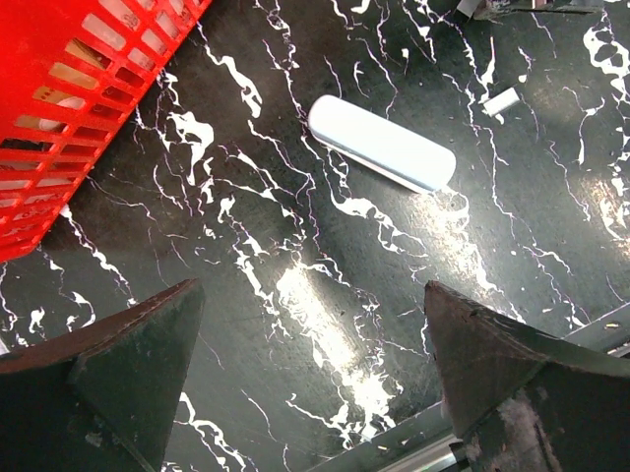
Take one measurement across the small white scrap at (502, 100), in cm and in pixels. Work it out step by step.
True size ≈ 2.6 cm
Edges: (485, 110), (516, 94)
Size in pixels = sqrt((516 - 485)^2 + (110 - 94)^2) = 35 px
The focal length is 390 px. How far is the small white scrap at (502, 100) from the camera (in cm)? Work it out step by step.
Depth = focal length * true size / size in pixels = 390 * 2.6 / 35 = 29.0 cm
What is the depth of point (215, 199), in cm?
30.7
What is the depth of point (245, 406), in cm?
32.3
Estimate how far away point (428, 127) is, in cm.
29.5
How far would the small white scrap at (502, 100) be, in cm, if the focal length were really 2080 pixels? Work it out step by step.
Depth = focal length * true size / size in pixels = 2080 * 2.6 / 35 = 154.5 cm
